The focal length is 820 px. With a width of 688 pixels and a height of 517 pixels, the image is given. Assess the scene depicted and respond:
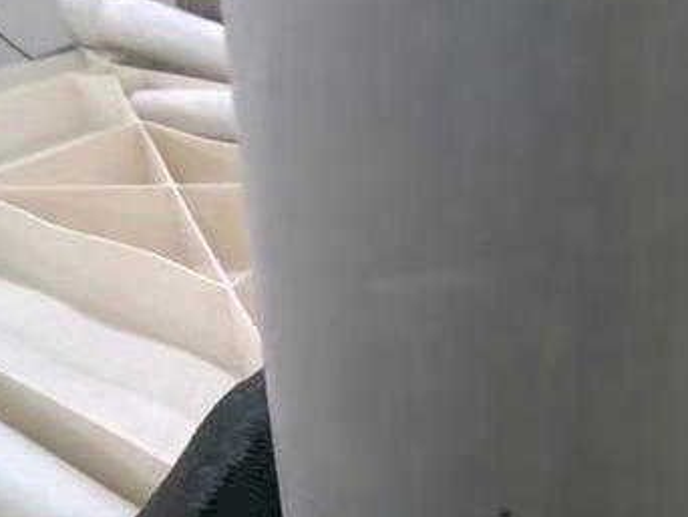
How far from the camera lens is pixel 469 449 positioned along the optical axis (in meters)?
0.051

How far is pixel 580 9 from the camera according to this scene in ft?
0.145

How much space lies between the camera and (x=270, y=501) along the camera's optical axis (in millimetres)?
65

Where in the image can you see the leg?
(550,214)

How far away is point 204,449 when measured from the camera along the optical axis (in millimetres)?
71

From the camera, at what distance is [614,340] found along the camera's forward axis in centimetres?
5.0

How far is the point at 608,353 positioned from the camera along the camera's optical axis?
5.0cm

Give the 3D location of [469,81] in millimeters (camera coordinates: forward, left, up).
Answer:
(47, -7, 10)

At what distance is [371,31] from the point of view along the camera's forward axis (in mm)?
49

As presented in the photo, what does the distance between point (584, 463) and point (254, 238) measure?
27mm

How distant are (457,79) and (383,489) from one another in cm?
2.6

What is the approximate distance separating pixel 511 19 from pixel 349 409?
26 mm

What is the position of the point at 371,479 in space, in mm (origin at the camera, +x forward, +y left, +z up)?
(53, -2, -15)

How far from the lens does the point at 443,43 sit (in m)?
0.047
